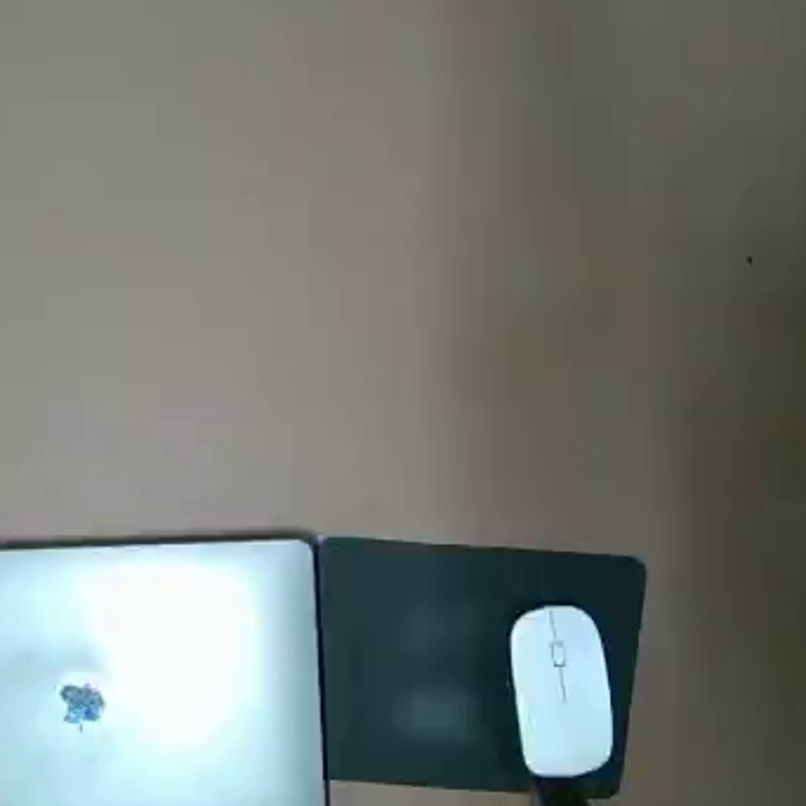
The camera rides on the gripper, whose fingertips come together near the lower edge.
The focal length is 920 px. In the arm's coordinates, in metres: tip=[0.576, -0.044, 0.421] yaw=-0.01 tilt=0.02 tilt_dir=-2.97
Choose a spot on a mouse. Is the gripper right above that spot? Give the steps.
Mouse: at (562, 691)
Going straight down, the gripper lands at: (323, 484)
Gap right in the image ≈ 0.148 m
Gap up in the image ≈ -0.127 m
Image right, in the arm's axes = (cos(yaw), sin(yaw)) = (cos(-0.01), sin(-0.01)) = (1.000, -0.010)
Image up, in the arm's axes = (-sin(yaw), cos(yaw)) = (0.010, 1.000)
Move = gap right × image right + gap up × image up = 0.148 × (1.000, -0.010) + (-0.127) × (0.010, 1.000) = (0.147, -0.128) m
New position = tip + move = (0.576, -0.044) + (0.147, -0.128) = (0.723, -0.172) m
Length of the move = √(0.147² + (-0.128)²) = 0.195 m
Lined up (within 0.02 m)? 0.195 ≥ 0.02, so no
